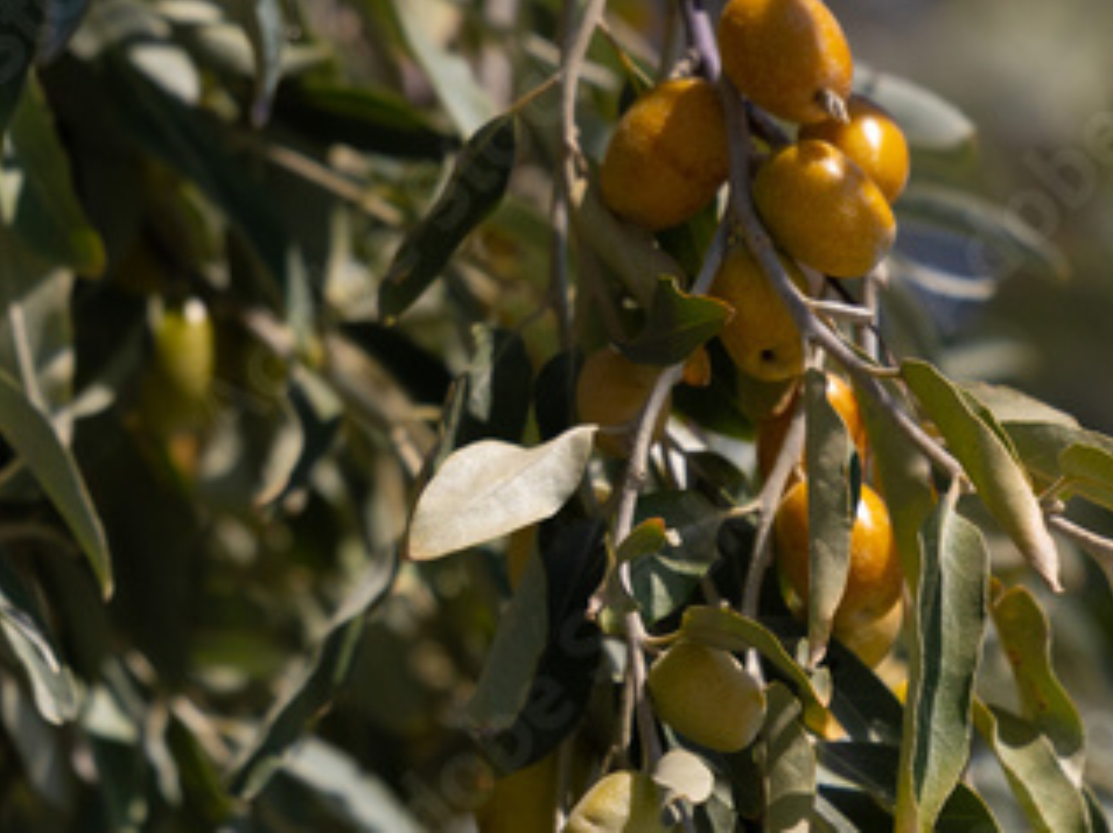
closer to viewer the spot at (148, 61) vs the oleaster fruit seen at (666, 155): oleaster fruit seen at (666, 155)
distance from camera to the yellow fruit seen at (862, 579) (meters): 0.304
camera proximity the spot at (397, 134) vs the cluster of yellow fruit seen at (789, 183): cluster of yellow fruit seen at (789, 183)
distance camera to the spot at (698, 579) (meters): 0.301
